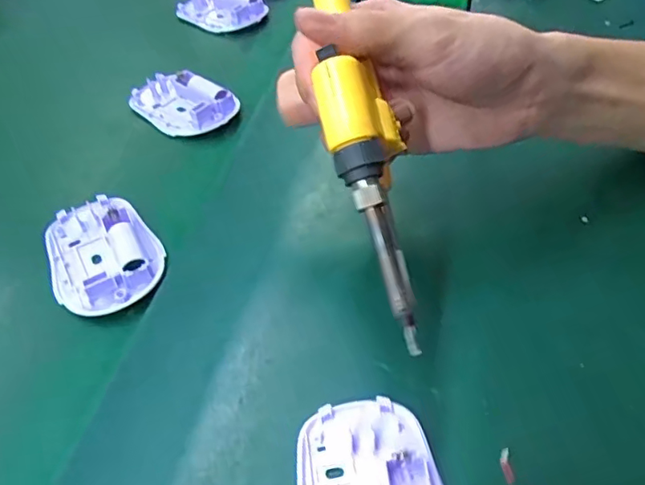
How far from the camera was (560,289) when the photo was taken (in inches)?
10.88

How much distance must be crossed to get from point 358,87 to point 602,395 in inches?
6.88

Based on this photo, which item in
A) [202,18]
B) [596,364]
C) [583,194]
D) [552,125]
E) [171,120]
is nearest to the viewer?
[596,364]

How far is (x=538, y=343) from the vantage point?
0.840 feet

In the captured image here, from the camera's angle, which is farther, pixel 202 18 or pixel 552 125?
pixel 202 18

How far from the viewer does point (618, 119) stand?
0.922 ft

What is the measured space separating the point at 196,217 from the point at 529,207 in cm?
20.5

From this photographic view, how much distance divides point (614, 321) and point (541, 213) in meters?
0.08

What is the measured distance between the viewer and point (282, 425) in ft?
0.77

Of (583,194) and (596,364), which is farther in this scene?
(583,194)

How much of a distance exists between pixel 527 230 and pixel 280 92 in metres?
0.16

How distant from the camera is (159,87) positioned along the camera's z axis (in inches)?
16.65

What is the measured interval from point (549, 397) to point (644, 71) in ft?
0.57

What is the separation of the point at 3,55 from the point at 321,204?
379 millimetres

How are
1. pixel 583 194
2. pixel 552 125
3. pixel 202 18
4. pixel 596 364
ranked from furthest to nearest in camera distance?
pixel 202 18, pixel 583 194, pixel 552 125, pixel 596 364

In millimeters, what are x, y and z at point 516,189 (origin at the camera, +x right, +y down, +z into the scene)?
(120, -33, 327)

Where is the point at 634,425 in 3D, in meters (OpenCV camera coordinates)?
(0.136, 0.080, 0.230)

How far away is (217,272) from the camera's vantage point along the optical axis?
0.30m

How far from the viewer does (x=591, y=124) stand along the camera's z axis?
0.28m

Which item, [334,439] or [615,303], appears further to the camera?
[615,303]

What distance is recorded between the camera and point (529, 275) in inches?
11.33

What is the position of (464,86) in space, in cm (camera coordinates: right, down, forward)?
(6.3, -6.9, 23.4)

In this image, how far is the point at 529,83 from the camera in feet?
0.81
